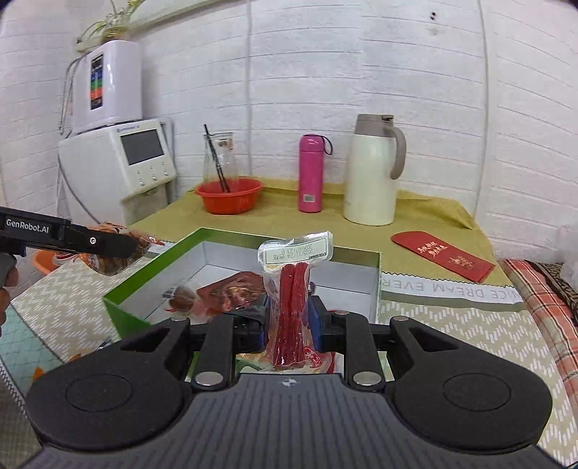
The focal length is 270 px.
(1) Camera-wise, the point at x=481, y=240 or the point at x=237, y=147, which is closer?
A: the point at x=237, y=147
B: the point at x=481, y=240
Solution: B
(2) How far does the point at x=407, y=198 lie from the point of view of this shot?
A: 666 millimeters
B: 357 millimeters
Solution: A
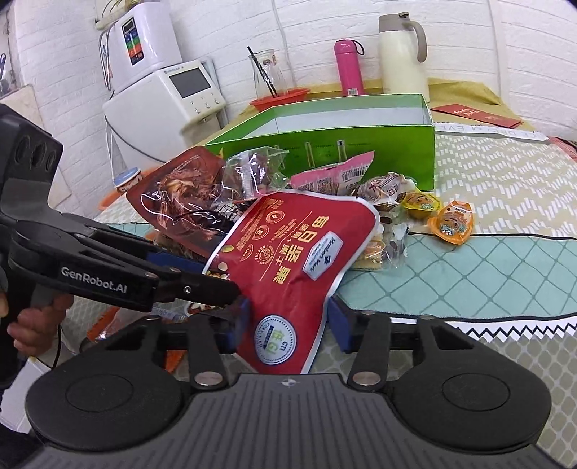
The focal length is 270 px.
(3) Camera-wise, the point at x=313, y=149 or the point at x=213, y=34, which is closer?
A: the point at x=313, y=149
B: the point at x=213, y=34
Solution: A
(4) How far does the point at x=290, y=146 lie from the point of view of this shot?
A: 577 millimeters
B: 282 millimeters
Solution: B
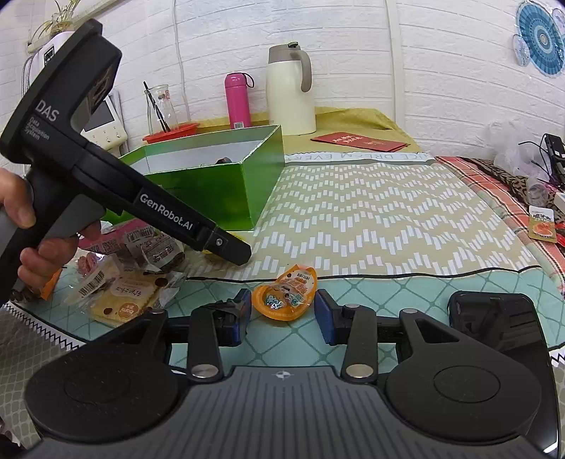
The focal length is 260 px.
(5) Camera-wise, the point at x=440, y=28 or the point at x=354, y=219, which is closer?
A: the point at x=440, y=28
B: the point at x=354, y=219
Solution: B
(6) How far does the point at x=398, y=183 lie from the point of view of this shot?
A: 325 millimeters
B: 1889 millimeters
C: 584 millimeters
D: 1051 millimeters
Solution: A
